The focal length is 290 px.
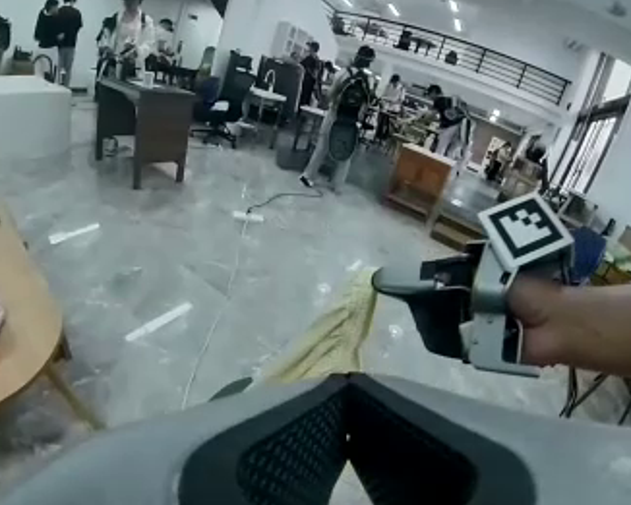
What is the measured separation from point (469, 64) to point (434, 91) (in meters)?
1.11

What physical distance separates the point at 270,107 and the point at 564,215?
14.049 feet

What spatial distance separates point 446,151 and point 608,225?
233.2 centimetres

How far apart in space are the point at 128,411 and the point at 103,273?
0.76m

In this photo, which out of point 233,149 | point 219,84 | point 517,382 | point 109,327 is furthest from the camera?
point 219,84

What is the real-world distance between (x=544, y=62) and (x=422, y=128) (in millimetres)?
2501

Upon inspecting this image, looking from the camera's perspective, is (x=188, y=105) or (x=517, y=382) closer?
(x=517, y=382)

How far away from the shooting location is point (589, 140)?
3.24 meters

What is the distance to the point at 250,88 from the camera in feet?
11.93

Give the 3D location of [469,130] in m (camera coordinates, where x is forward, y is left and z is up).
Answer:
(3.627, -2.186, 1.751)

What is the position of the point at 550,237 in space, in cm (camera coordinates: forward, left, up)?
(20.0, -19.6, 1.0)

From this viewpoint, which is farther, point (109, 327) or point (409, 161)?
point (409, 161)

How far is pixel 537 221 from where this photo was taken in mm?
212

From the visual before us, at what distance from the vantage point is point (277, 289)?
5.261ft

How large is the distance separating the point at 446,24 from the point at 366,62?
286.7 cm

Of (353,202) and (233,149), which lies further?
(233,149)

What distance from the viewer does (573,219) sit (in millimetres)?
2733

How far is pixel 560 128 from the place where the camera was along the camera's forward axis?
3.66m

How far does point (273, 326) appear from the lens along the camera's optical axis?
1367mm

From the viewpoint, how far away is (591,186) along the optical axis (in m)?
3.12

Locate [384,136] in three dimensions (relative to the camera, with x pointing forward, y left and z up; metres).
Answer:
(4.386, -1.081, 1.872)

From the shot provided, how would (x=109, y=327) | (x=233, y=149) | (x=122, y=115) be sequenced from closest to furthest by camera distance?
1. (x=109, y=327)
2. (x=122, y=115)
3. (x=233, y=149)

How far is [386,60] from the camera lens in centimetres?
449.2
